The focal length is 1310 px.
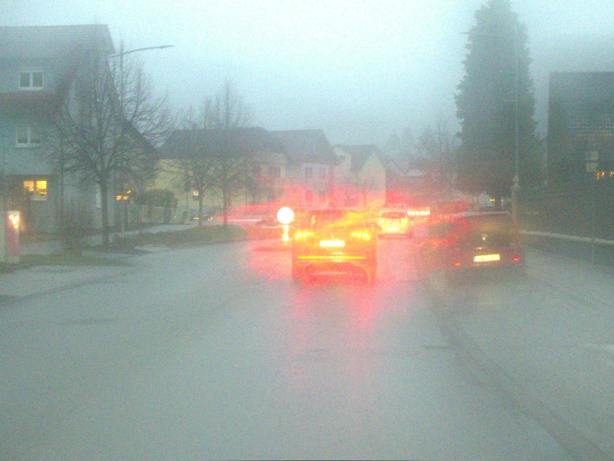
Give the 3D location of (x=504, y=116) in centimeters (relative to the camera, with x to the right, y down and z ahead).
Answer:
(892, -511, 5922)

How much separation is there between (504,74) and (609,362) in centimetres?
4730

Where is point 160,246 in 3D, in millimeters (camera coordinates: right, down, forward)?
(-6083, 655, 54559)

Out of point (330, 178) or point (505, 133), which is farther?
point (505, 133)

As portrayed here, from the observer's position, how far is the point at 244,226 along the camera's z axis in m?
48.5

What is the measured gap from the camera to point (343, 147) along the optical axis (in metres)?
48.3

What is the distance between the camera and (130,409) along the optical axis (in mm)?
10209

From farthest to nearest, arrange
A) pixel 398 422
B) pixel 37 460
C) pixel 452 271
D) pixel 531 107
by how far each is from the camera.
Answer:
pixel 531 107, pixel 452 271, pixel 398 422, pixel 37 460

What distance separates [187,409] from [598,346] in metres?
6.32

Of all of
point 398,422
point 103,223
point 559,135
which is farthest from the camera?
point 559,135

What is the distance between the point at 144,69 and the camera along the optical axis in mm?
49506

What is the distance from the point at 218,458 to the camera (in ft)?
26.7

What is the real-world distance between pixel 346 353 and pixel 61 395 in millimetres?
4539

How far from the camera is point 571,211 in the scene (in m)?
39.4

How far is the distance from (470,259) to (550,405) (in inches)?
634

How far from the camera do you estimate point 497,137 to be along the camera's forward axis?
195 feet

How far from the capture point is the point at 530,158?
194ft

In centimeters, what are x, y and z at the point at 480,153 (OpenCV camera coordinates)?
(790, -346, 5992)

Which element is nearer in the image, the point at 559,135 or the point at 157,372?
the point at 157,372

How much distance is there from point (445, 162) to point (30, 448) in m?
54.7

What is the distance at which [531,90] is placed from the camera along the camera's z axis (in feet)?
196

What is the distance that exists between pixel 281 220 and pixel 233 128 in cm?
2280

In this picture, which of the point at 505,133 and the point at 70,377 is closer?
the point at 70,377
